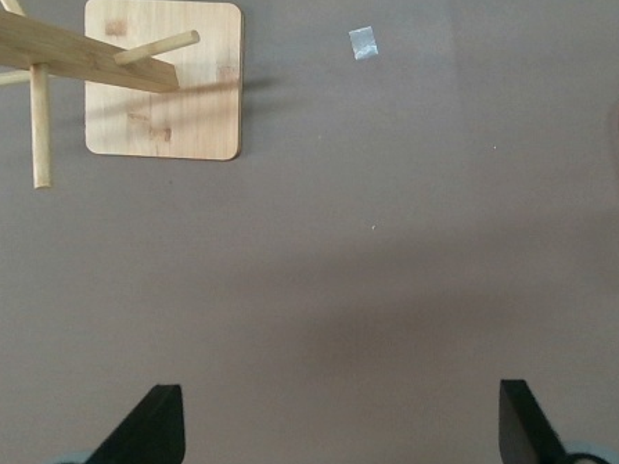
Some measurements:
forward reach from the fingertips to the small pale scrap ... 40.4 centimeters
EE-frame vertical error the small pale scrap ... 18.6 centimeters up
